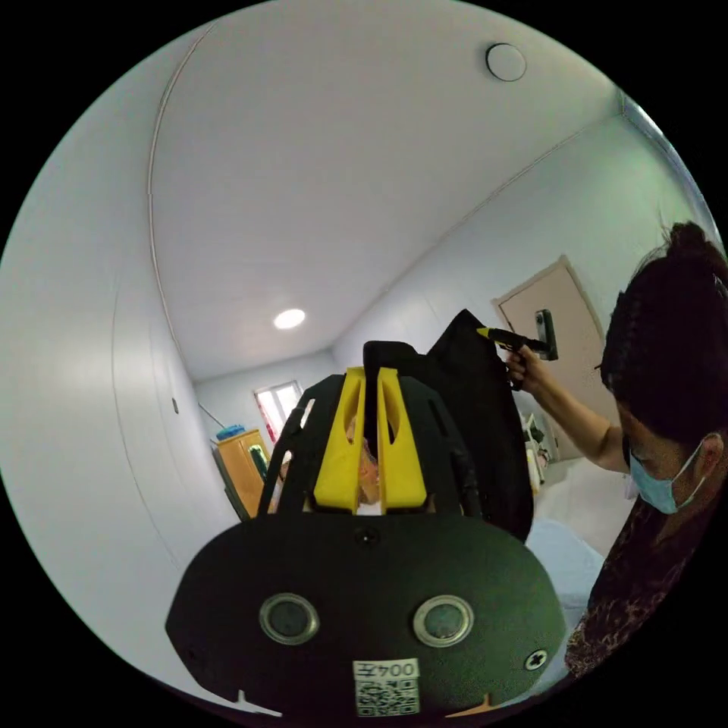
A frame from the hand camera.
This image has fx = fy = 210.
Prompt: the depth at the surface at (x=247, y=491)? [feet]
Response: Approximately 7.4 feet

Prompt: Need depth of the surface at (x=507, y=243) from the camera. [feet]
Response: Approximately 6.8 feet

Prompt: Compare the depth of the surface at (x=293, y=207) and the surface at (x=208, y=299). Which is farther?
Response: The surface at (x=208, y=299)

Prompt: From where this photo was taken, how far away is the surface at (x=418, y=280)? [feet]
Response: Approximately 10.1 feet

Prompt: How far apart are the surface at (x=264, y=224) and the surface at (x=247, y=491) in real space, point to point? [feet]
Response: Approximately 9.8 feet

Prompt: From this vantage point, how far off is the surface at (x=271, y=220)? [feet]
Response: Approximately 4.7 feet

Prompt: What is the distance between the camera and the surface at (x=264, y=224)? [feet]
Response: Approximately 4.7 feet

